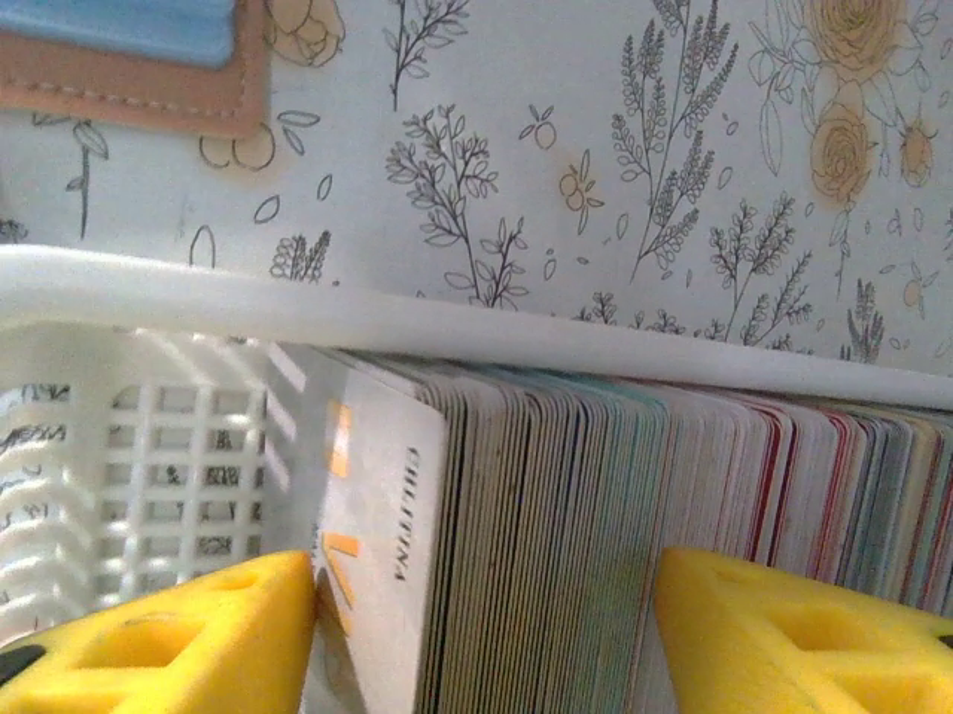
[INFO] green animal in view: No.
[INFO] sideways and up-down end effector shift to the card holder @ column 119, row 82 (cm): 6.2 left, 7.3 up
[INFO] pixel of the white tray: column 149, row 305
